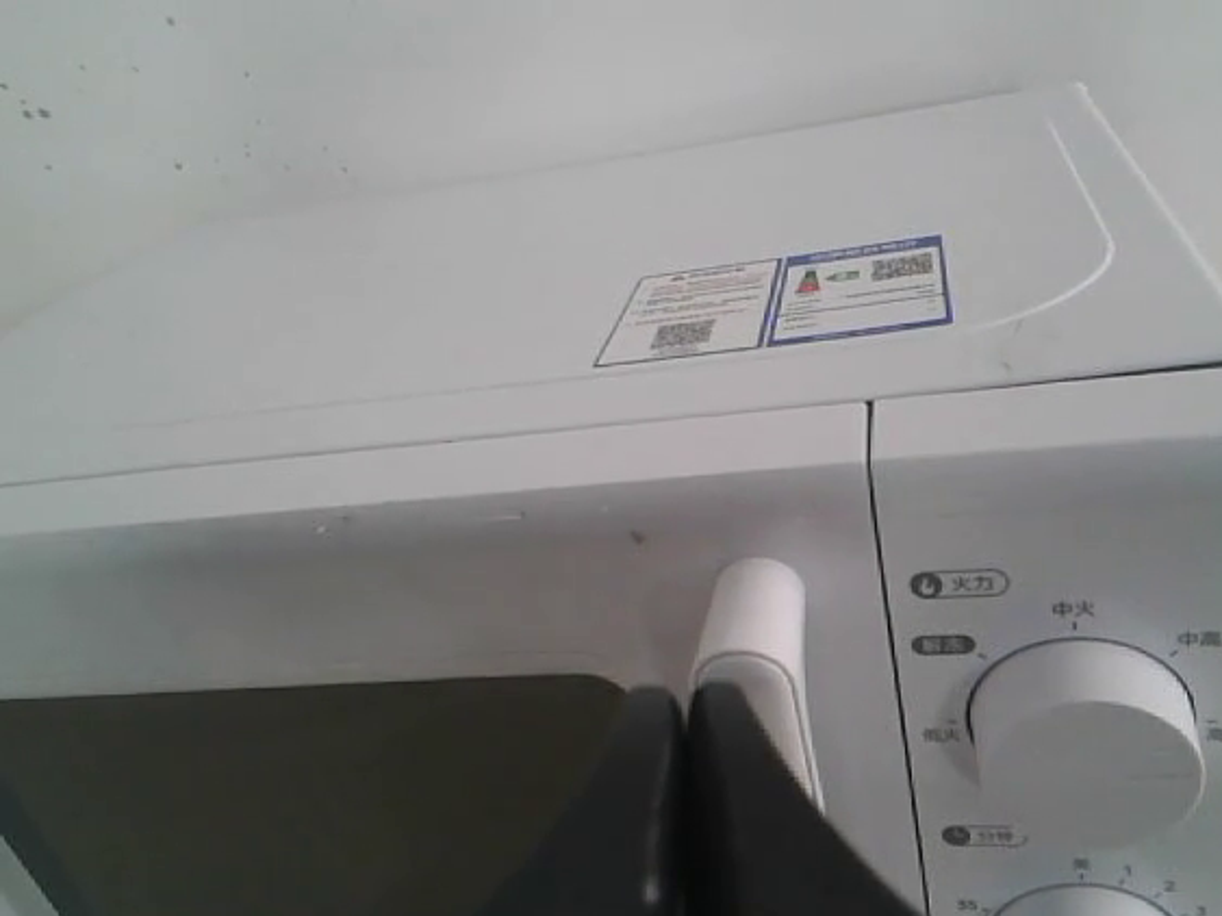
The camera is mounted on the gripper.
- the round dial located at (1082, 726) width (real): 4.4 cm.
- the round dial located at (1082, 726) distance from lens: 22.4 cm.
